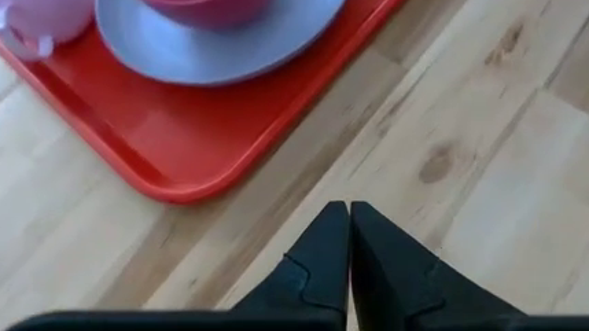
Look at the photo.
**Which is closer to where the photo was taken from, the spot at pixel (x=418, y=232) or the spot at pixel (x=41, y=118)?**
The spot at pixel (x=418, y=232).

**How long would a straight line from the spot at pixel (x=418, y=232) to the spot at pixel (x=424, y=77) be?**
13.0 centimeters.

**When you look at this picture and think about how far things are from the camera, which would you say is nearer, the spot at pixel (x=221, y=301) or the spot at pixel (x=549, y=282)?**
The spot at pixel (x=549, y=282).

